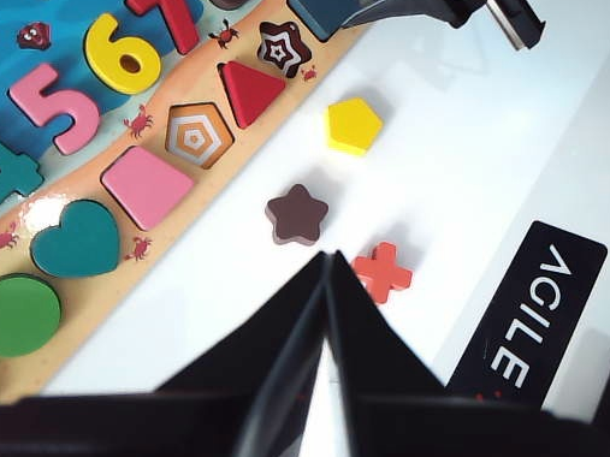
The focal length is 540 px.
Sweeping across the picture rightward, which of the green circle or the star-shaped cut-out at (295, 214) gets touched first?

The green circle

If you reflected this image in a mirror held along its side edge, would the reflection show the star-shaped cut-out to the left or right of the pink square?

Left

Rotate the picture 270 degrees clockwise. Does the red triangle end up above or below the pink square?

Above

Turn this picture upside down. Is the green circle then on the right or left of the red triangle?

Right

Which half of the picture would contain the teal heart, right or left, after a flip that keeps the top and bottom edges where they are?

Right

